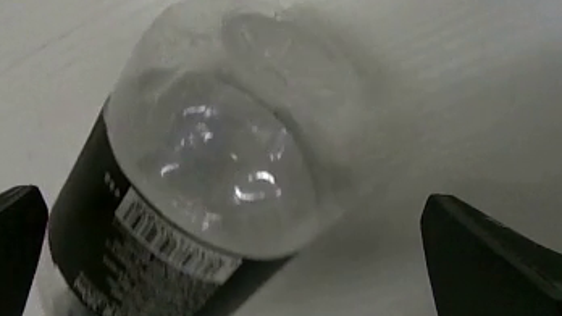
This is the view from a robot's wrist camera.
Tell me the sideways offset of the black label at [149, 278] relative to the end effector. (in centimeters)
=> 1.9 centimeters to the left
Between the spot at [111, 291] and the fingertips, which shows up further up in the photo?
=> the fingertips
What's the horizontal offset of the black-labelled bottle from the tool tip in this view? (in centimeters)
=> 0.3 centimeters to the left
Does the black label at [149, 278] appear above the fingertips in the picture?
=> no
